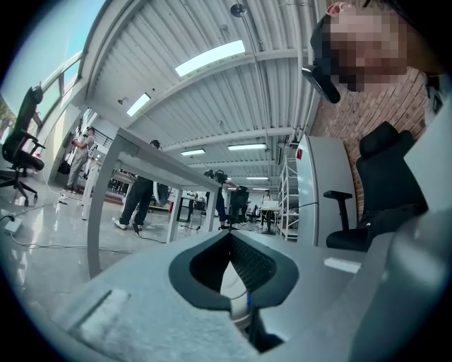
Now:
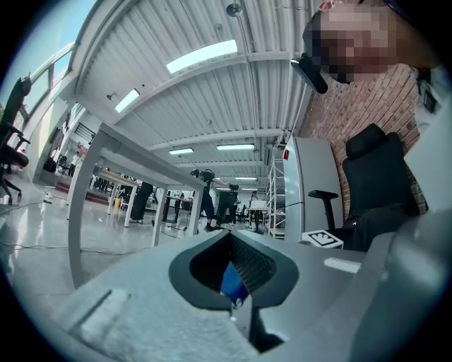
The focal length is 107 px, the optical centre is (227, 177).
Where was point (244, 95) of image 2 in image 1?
[253, 95]
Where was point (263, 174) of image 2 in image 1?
[274, 173]
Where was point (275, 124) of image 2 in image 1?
[286, 122]
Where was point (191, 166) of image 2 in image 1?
[202, 167]
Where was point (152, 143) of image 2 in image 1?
[165, 145]
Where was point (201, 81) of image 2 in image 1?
[210, 83]
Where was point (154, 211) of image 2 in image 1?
[167, 211]
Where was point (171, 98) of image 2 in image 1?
[182, 101]
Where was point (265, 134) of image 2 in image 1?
[276, 133]
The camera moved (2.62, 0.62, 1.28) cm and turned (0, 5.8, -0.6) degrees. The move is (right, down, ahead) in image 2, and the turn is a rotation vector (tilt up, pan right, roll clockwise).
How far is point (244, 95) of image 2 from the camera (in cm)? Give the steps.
In image 1: (253, 95)
Lens distortion: too large to triangulate
Depth by eye ~ 199.0 cm
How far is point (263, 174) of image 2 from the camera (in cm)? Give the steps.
In image 1: (274, 173)
Lens distortion: small
Corrected for the turn = (274, 173) rotated by (0, -5.8, 0.6) degrees = (262, 174)
Shift in x = 262 - 263 = -1 px, too small to triangulate
Depth by eye ~ 458.0 cm
